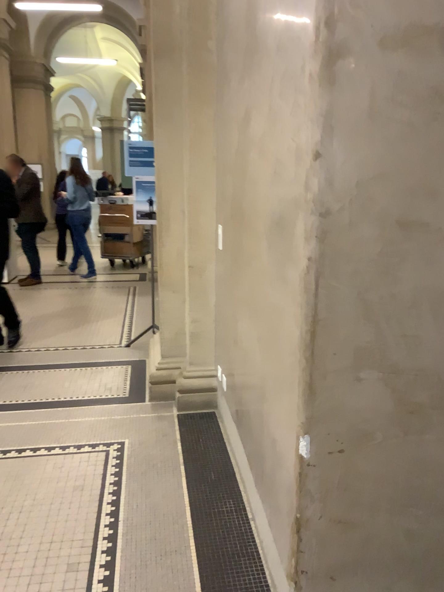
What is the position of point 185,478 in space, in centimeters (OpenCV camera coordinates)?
(-19, 94, 252)

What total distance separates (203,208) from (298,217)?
1.76m

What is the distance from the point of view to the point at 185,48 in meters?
2.91

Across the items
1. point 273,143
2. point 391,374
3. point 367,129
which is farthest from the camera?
point 273,143

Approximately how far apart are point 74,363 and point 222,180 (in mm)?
2217

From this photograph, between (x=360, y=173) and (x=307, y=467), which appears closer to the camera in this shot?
(x=360, y=173)

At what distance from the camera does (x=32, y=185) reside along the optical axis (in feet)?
14.4

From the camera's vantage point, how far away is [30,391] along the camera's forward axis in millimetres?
3582

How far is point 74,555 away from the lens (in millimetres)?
2012

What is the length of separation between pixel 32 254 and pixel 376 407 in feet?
13.7

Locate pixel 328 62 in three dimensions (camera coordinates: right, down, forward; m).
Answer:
(0.26, -0.58, 1.23)

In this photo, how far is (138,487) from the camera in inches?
96.3

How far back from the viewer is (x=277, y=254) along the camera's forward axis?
168 centimetres

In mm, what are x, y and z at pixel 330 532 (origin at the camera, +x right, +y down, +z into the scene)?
(334, 736, 1535)

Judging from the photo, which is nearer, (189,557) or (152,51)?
(189,557)

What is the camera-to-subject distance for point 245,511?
228 cm

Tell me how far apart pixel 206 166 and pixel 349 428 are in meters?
2.03

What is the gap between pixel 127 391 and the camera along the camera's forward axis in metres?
3.56

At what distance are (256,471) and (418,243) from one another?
1.21 m

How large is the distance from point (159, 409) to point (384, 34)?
264 cm

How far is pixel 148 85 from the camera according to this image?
309 centimetres

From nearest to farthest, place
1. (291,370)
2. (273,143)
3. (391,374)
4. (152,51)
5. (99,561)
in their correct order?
(391,374) → (291,370) → (273,143) → (99,561) → (152,51)

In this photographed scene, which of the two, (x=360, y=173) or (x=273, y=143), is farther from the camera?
(x=273, y=143)
